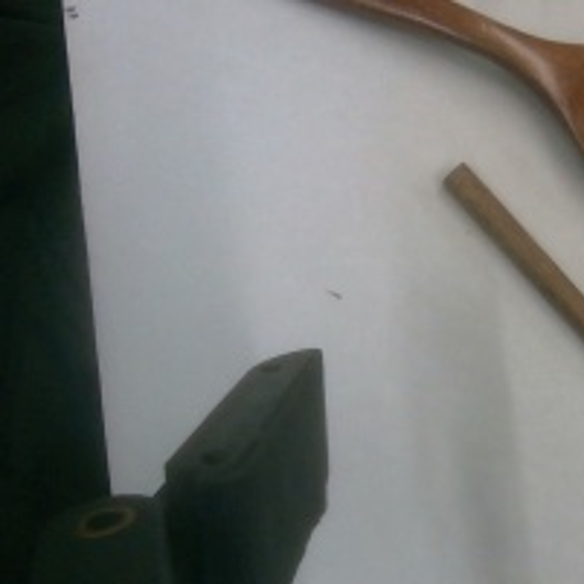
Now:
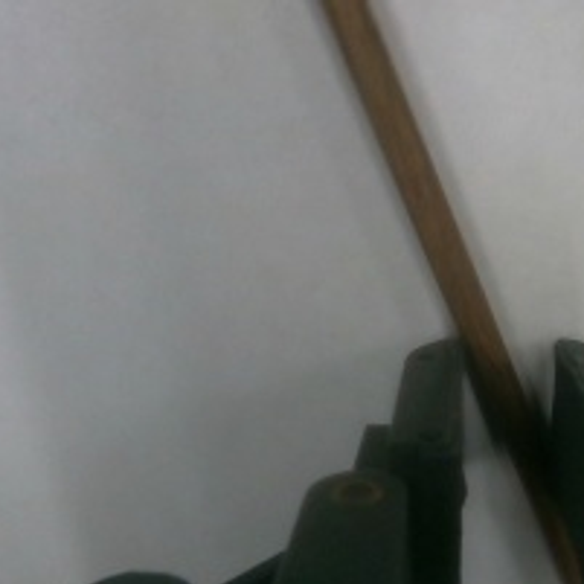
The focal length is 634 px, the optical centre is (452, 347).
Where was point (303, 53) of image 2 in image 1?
[558, 358]
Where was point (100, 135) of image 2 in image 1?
[430, 401]
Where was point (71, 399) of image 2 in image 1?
[384, 579]
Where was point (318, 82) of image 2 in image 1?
[566, 374]
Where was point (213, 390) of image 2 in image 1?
[483, 571]
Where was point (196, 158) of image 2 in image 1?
[489, 417]
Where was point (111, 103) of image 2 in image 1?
[440, 382]
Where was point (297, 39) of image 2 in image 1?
[555, 349]
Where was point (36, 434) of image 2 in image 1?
out of view
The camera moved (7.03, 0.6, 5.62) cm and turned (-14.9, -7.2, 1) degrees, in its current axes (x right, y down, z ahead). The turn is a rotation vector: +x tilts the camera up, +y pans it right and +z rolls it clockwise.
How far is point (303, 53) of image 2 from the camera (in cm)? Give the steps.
Same point in image 1: (558, 358)
Lens distortion: small
With the camera's turn undone = (558, 358) rotated by (14.9, 7.2, -1) degrees = (646, 185)
Disparity in x = 646 - 303 = 343 px
Pixels from centre = 646 - 452 = 194 px
Depth = (focal length * move right - pixels from centre * move ahead) / disparity = (634 * 7.03 - 194 * 5.62) / 343 = (4457.02 - 1090.28) / 343 = 3366.74 / 343 = 9.8 cm
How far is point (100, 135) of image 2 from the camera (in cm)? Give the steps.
Same point in image 1: (430, 401)
Lens distortion: small
With the camera's turn undone = (430, 401) rotated by (14.9, 7.2, -1) degrees = (510, 234)
Disparity in x = 510 - 100 = 410 px
Pixels from centre = 510 - 452 = 58 px
Depth = (focal length * move right - pixels from centre * move ahead) / disparity = (634 * 7.03 - 58 * 5.62) / 410 = (4457.02 - 325.96) / 410 = 4131.06 / 410 = 10.1 cm
